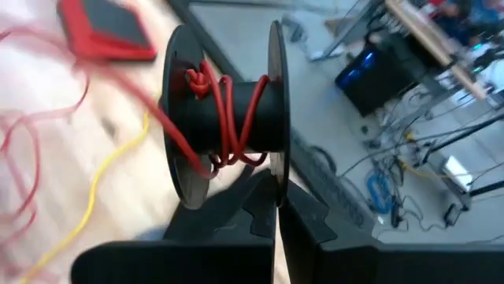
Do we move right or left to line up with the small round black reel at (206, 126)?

Left, I think.

